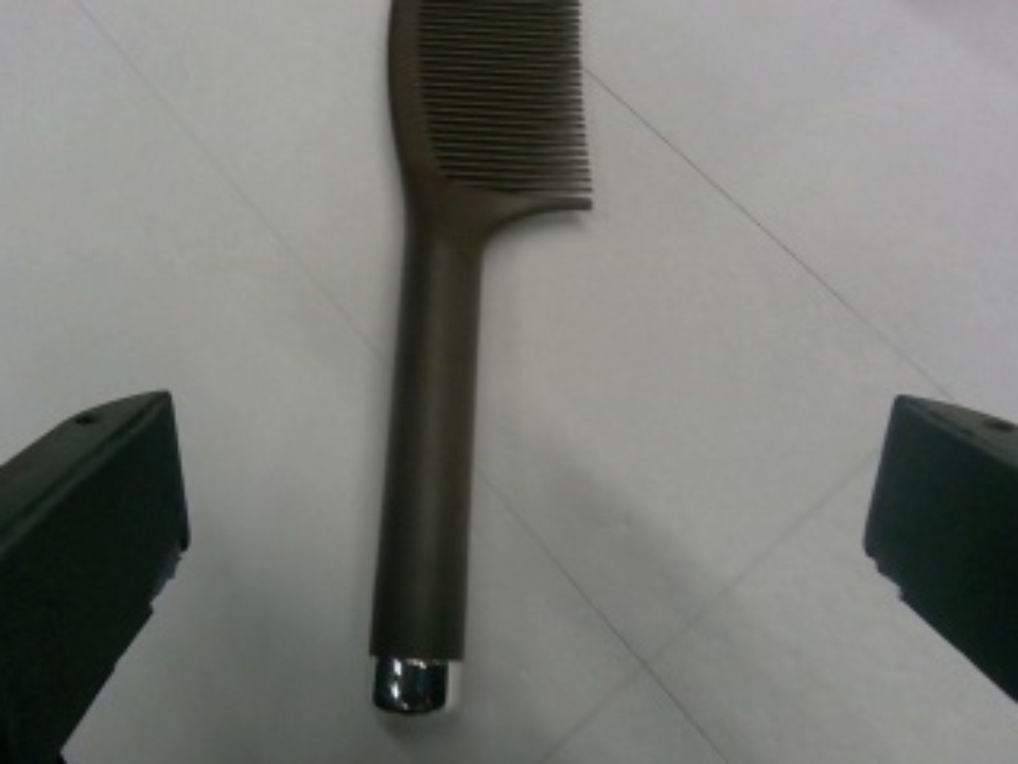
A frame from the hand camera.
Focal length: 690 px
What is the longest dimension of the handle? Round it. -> 4 in.
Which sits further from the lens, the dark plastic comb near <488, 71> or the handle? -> The dark plastic comb.
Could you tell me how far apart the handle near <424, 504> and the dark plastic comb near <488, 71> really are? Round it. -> 4 in.
